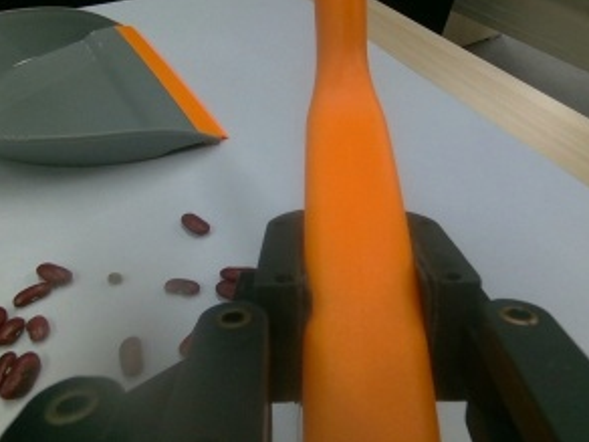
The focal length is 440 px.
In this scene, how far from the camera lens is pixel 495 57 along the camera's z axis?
5.298 feet

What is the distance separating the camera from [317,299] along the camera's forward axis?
0.262 feet

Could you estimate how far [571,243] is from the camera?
0.680 feet

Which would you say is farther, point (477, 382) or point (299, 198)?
point (299, 198)

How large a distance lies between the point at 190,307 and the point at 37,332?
0.192ft

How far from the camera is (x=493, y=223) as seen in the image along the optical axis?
0.217m

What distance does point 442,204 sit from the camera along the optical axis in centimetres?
22.6

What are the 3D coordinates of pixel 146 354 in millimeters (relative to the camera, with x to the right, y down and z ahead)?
(-57, 51, 169)

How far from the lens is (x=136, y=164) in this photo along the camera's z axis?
0.814 ft

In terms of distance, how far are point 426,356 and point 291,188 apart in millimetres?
168

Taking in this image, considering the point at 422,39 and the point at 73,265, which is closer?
the point at 73,265

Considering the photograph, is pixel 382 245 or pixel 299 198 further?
pixel 299 198

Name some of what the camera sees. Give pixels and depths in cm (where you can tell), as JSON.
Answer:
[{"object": "brush handle", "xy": [351, 184]}, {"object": "dustpan", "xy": [35, 81], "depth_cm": 30.1}]

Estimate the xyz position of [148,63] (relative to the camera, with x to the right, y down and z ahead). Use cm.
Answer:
(-10.3, -11.2, 31.4)

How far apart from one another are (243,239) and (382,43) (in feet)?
0.879

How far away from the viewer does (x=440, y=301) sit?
0.074m

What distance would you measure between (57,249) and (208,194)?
0.075m

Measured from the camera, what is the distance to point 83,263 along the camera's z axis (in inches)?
7.86
